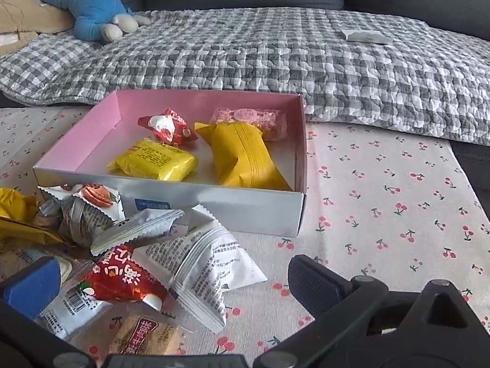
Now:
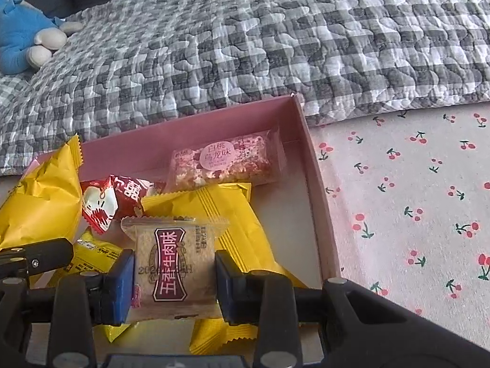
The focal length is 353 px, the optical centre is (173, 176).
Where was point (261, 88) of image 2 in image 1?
[280, 89]
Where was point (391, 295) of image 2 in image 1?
[335, 205]
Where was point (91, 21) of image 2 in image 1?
[159, 21]
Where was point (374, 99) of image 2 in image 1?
[351, 113]
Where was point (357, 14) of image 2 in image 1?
[355, 62]
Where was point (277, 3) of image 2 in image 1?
[305, 43]
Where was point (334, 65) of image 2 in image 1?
[330, 87]
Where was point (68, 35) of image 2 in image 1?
[139, 25]
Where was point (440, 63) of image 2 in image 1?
[401, 103]
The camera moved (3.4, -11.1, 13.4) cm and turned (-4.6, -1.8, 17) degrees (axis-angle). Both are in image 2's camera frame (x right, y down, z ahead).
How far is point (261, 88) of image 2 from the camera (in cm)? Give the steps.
Match in image 1: (280, 89)
Lens distortion: too large to triangulate
Depth ≈ 28.7 cm
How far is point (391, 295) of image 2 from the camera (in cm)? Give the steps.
Match in image 1: (335, 205)
Lens distortion: too large to triangulate
Depth ≈ 16.3 cm
